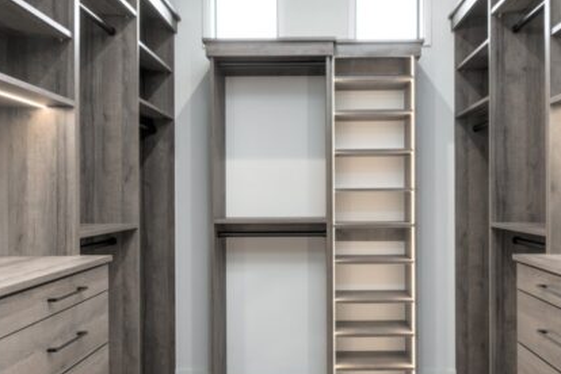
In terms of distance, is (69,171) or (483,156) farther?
(483,156)

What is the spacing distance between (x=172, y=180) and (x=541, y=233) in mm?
2315

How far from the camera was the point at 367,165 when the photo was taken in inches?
161

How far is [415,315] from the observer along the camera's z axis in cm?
370

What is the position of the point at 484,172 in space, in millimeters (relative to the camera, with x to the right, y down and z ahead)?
(1281, -91, 3955)

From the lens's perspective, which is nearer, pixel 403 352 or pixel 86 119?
pixel 86 119

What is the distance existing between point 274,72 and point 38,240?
6.50 ft

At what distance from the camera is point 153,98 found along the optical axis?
4087 mm

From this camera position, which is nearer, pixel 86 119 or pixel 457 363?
pixel 86 119

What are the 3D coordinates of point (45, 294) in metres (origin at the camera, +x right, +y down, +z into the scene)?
(-0.70, 0.32, 1.97)

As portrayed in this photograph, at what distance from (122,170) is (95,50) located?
0.61m

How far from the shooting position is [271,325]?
418 cm

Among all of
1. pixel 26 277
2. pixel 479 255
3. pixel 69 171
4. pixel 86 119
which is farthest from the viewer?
pixel 479 255

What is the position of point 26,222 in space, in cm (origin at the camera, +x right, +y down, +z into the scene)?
(-99, 14, 257)

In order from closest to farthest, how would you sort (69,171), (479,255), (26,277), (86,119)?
(26,277), (69,171), (86,119), (479,255)

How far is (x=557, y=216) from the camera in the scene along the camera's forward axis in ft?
8.02

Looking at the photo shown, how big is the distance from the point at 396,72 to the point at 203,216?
153cm

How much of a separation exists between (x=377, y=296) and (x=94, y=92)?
6.42ft

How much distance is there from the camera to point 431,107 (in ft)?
13.5

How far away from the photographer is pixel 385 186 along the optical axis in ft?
13.1

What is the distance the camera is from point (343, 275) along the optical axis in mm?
4097

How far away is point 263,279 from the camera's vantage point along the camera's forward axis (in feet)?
13.7

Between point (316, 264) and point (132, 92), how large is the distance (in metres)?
1.64
